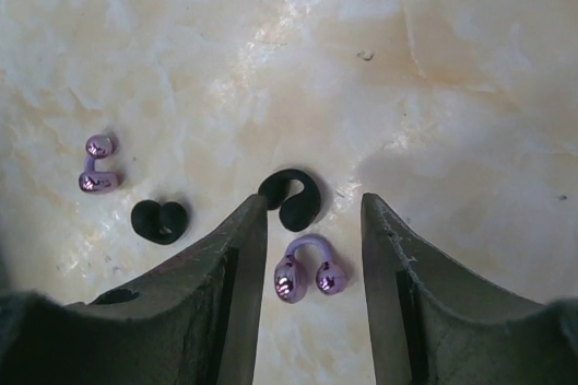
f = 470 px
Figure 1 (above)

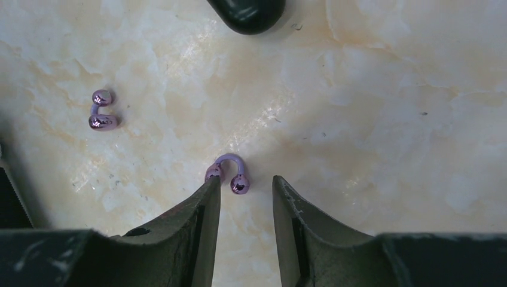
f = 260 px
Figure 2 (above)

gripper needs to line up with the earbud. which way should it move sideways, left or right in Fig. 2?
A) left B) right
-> A
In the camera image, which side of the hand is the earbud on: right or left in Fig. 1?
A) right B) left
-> B
